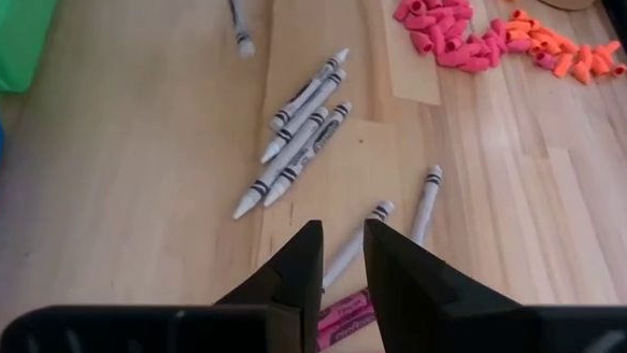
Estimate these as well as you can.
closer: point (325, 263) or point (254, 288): point (254, 288)
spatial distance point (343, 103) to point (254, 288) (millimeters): 187
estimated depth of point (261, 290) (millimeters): 62
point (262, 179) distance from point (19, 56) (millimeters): 130
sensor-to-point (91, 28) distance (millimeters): 211
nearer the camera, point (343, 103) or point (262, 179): point (262, 179)
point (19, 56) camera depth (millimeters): 165
